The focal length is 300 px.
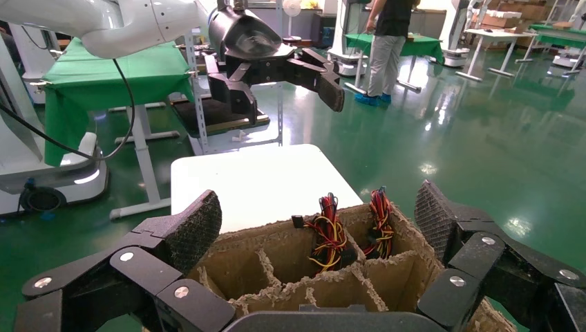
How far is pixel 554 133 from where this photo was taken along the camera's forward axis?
10.645 ft

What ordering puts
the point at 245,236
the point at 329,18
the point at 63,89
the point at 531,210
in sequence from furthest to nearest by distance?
the point at 329,18 > the point at 531,210 > the point at 63,89 > the point at 245,236

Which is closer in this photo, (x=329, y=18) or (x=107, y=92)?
(x=107, y=92)

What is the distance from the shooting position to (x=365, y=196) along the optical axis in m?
2.132

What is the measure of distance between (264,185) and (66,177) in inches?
54.46

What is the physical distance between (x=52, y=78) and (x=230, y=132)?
0.916 m

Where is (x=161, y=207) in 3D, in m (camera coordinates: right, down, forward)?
(-0.814, 0.234, 1.825)

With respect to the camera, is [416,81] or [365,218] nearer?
[365,218]

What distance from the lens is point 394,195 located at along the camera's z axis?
7.093 ft

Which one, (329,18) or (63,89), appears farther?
(329,18)

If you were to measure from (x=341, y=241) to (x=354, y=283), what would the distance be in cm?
6.8

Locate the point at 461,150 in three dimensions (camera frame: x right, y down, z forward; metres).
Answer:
(1.538, -0.175, 2.786)

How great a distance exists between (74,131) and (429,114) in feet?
10.932

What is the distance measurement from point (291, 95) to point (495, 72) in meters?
3.893

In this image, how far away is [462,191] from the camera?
2.256m

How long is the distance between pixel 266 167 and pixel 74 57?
123.9cm

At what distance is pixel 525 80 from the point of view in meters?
4.906

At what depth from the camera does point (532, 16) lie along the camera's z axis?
7020 mm

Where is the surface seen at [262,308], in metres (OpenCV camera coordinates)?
(-0.044, 0.186, 0.401)

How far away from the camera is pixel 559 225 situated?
1987 millimetres

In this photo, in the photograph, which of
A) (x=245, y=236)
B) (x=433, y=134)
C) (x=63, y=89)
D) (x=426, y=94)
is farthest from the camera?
(x=426, y=94)

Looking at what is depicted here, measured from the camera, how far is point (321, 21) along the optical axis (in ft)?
19.712

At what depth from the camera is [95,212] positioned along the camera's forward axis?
1.785 metres
